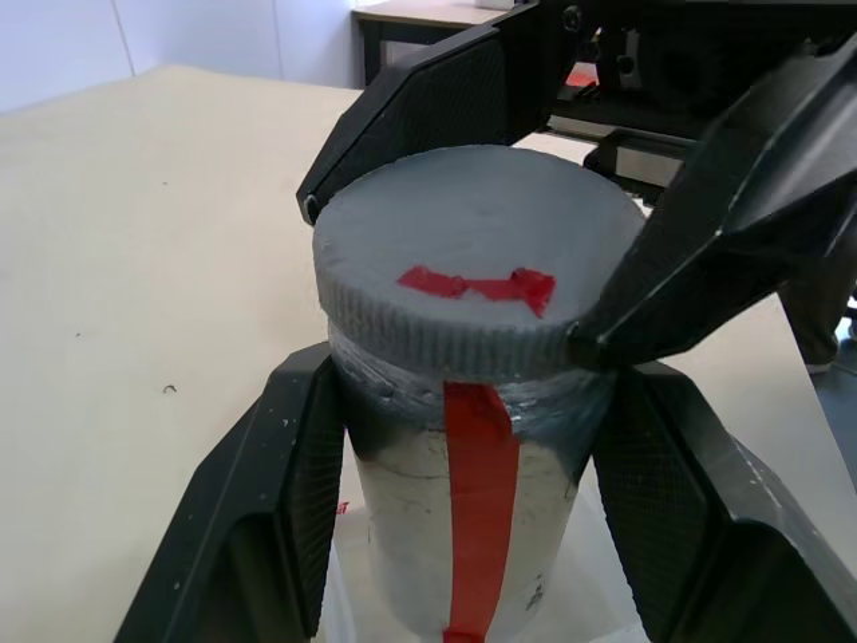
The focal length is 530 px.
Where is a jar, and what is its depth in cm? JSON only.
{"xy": [455, 535], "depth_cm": 8.4}
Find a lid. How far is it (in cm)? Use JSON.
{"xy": [474, 276], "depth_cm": 6.6}
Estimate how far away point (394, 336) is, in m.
0.064
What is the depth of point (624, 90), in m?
0.117
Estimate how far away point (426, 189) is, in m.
0.084
